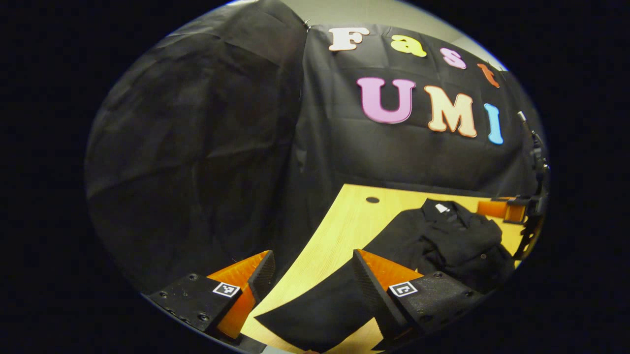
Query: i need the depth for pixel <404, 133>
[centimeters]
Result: About 67.2 centimeters.
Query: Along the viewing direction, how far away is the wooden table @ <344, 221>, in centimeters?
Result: It's about 39.9 centimeters away.
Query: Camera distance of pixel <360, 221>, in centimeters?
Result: I'd say 39.6 centimeters.
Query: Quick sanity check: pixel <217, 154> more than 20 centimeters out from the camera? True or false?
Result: true
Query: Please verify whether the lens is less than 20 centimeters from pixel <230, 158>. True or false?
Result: false
